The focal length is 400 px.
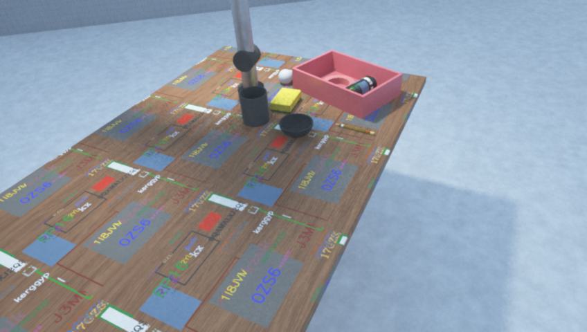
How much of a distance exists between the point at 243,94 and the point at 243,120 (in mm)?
79

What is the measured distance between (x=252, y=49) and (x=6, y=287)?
0.875 metres

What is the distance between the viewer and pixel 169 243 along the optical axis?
0.853 metres

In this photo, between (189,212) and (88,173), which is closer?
(189,212)

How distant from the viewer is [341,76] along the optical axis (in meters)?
1.369

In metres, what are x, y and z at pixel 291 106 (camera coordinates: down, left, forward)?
(-0.184, 0.008, 1.236)

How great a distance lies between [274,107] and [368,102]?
0.291 metres

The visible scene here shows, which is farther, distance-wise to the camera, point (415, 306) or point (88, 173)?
point (415, 306)

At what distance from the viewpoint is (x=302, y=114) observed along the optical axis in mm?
1165

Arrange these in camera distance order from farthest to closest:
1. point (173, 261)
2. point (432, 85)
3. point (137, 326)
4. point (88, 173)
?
1. point (432, 85)
2. point (88, 173)
3. point (173, 261)
4. point (137, 326)

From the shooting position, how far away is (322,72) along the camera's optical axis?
1.440m

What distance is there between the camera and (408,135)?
2.209 m

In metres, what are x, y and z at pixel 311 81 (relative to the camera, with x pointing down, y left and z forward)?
(-0.274, -0.059, 1.286)

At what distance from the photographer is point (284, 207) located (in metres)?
0.919

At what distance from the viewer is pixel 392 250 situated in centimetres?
159.6

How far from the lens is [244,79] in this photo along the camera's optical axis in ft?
4.248

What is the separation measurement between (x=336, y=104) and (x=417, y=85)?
0.311m
